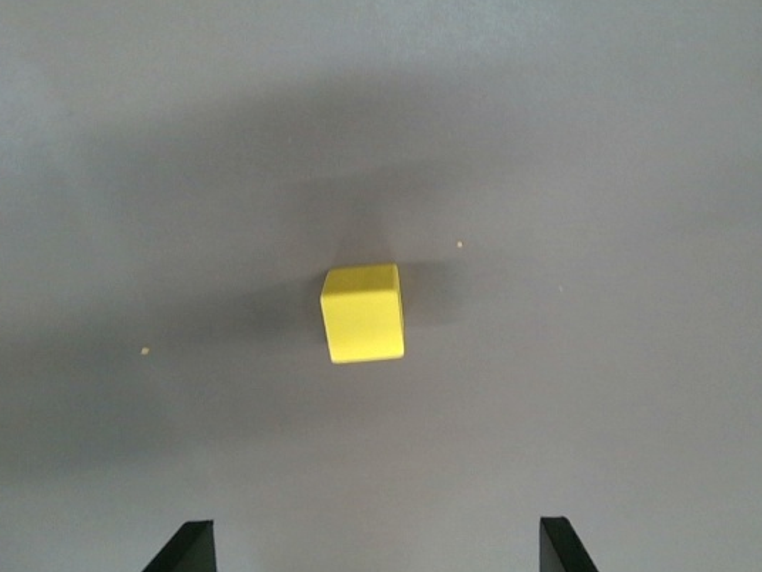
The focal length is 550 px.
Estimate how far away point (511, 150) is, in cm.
36.1
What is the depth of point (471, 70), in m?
0.339
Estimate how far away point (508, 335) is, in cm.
42.4
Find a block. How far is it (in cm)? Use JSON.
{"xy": [364, 313], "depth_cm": 36.1}
